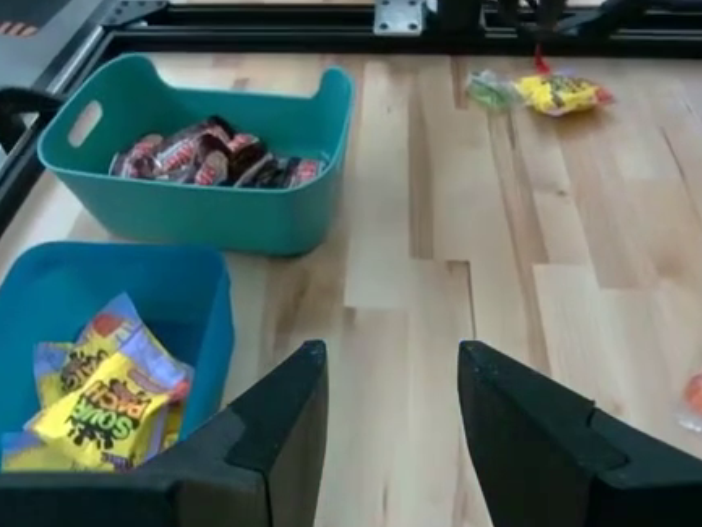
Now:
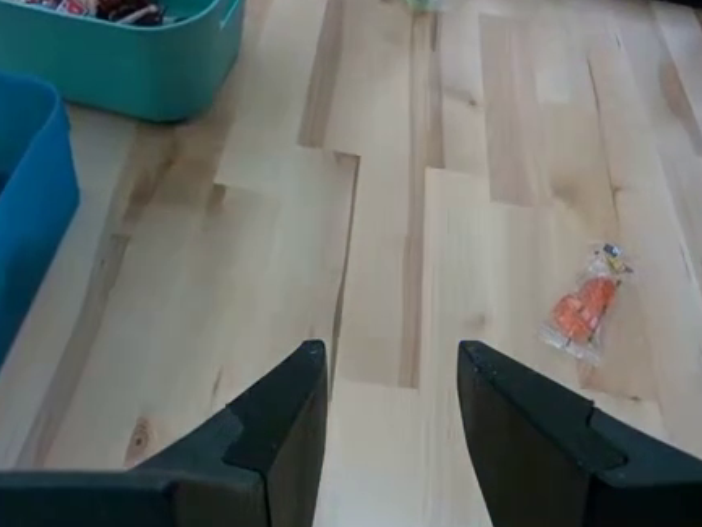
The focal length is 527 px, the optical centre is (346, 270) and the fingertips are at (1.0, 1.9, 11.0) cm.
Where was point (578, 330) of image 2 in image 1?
out of view
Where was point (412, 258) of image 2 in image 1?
[537, 355]
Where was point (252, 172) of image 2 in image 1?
[375, 291]
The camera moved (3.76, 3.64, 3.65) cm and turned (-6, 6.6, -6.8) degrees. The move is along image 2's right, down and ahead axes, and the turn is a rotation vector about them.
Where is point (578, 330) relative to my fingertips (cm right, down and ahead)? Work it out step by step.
Same point in image 1: out of view, so can't triangulate
Depth ~ 29.6 cm
Right of the camera = (x - centre x) * depth / focal length = (578 - 346) * 29.6 / 527 = 13.0 cm
Down from the camera = (y - centre y) * depth / focal length = (330 - 270) * 29.6 / 527 = 3.4 cm
From the fingertips = (right, down, depth) - fingertips = (13.0, 3.4, 29.6) - (1.0, 1.9, 11.0) = (12.0, 1.5, 18.6) cm
Is that point where the fingertips would close? no
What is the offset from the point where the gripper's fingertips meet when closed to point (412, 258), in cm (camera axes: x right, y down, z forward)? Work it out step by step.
Same point in image 1: (537, 355)
Lens distortion: small
Without the rotation = (537, 355) rotated by (6, -6.6, 6.8) degrees = (461, 315)
Parallax in y = 315 - 258 = 57 px
Pixels from centre = 315 - 270 = 45 px
Depth = (focal length * move down - pixels from centre * move ahead) / parallax = (527 * 3.64 - 45 * 3.65) / 57 = (1918.28 - 164.25) / 57 = 1754.03 / 57 = 30.8 cm
Right of the camera = (x - centre x) * depth / focal length = (412 - 346) * 30.8 / 527 = 3.9 cm
Down from the camera = (y - centre y) * depth / focal length = (258 - 270) * 30.8 / 527 = -0.7 cm
From the fingertips = (right, down, depth) - fingertips = (3.9, -0.7, 30.8) - (1.0, 1.9, 11.0) = (2.9, -2.6, 19.8) cm
Is that point where the fingertips would close? no
